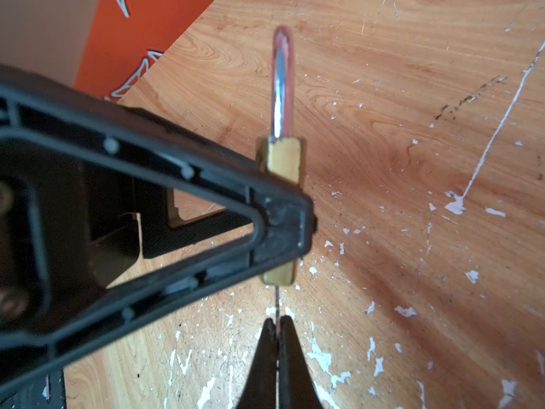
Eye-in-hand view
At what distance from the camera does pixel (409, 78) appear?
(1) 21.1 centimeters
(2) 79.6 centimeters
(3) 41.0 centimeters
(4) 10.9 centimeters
1
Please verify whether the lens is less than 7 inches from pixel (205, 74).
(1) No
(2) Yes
1
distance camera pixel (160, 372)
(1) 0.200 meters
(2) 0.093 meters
1
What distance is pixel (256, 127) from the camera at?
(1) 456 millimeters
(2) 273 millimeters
2
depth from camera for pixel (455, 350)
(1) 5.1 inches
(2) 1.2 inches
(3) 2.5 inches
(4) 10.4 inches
1
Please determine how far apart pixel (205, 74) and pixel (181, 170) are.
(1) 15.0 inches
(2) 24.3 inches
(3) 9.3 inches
1
